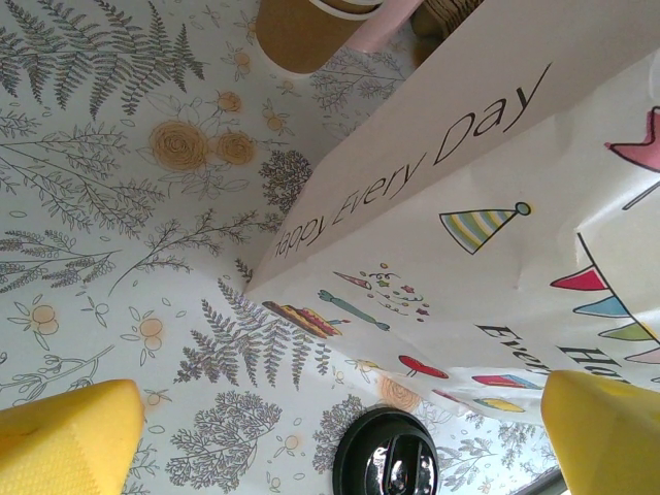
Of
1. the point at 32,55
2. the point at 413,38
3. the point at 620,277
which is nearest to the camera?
the point at 620,277

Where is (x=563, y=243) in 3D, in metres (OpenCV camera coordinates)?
(0.059, -0.001, 0.102)

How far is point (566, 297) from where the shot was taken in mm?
117

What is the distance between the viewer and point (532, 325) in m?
0.138

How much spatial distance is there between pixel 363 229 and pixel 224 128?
20.6 centimetres

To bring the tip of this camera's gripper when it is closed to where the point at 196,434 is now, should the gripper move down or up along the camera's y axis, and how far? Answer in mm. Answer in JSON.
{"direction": "down", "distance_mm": 83}

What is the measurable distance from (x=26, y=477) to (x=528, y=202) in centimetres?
11.4

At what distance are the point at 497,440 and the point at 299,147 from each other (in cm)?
31.1

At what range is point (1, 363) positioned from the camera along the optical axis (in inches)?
8.50

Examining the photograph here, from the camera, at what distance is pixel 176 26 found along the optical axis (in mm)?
313

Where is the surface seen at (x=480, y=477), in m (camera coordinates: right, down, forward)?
(0.125, 0.195, 0.338)

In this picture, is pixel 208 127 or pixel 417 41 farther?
pixel 417 41

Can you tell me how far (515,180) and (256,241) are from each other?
22.6 cm

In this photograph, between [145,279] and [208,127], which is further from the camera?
[208,127]

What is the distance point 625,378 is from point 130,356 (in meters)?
0.251

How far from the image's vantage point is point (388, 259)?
0.151m

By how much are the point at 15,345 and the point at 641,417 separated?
276 millimetres

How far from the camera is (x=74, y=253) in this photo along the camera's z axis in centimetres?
24.4

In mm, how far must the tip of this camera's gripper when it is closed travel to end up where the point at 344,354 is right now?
215

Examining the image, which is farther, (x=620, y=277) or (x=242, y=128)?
(x=242, y=128)

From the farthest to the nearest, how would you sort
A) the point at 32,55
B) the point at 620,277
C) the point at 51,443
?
the point at 32,55 > the point at 620,277 > the point at 51,443

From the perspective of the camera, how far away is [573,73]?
8.7cm

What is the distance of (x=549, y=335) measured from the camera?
0.139 m

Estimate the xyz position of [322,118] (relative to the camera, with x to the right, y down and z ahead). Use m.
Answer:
(-0.010, -0.115, 0.356)

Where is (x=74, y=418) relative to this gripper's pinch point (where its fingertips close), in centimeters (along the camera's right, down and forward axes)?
(-5.0, -0.3, -2.0)

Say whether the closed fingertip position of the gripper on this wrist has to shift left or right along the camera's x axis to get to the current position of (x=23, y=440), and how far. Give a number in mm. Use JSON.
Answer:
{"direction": "left", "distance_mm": 54}

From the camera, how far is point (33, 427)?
71 millimetres
